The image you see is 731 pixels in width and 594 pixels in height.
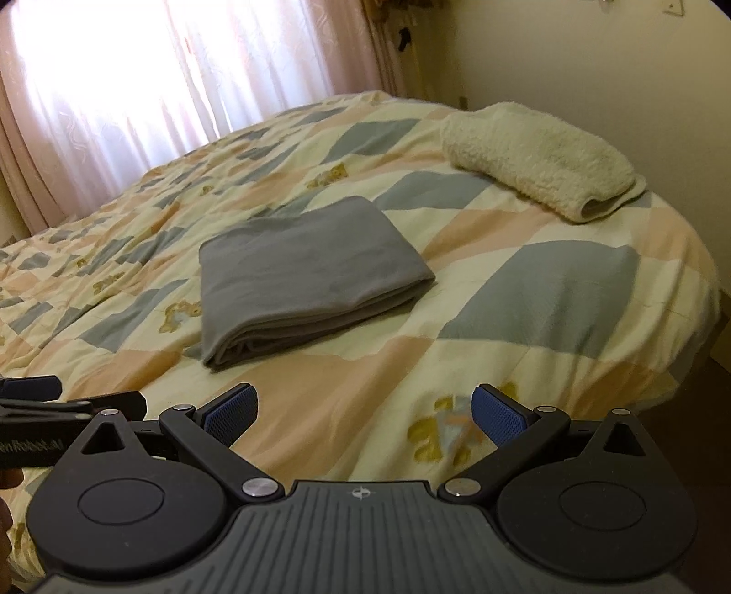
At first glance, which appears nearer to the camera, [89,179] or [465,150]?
[465,150]

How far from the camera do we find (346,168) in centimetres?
60.8

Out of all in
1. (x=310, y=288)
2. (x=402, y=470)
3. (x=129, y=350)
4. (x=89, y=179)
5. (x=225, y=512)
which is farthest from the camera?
(x=89, y=179)

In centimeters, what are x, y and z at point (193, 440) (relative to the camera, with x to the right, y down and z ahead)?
(-4.1, 3.1, 7.1)

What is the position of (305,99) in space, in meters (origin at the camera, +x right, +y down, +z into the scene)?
(-0.348, -1.265, 1.756)

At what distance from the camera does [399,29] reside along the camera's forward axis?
1.52 m

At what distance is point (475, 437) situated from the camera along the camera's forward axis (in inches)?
7.95

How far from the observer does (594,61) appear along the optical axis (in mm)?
867

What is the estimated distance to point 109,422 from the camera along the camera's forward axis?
0.07 m

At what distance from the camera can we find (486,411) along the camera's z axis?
0.392 ft

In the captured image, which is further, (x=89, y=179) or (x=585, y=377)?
(x=89, y=179)

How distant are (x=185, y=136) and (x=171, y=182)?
3.091 feet

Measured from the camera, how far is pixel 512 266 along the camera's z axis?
27.4 centimetres

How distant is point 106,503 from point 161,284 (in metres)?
0.49

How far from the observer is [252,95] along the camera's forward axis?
5.308 feet

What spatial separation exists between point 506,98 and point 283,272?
182.8 centimetres

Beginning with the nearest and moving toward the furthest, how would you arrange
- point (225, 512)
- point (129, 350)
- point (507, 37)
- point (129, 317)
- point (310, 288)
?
point (225, 512) < point (310, 288) < point (129, 350) < point (129, 317) < point (507, 37)

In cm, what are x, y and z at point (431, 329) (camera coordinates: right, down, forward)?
(5.0, 1.4, 25.0)

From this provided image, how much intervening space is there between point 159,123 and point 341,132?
1.55 meters

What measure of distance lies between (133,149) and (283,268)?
196.7 cm

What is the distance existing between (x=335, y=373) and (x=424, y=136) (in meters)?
0.56

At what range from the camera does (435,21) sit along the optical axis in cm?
151.6

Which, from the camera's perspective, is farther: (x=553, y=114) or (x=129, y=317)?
(x=553, y=114)
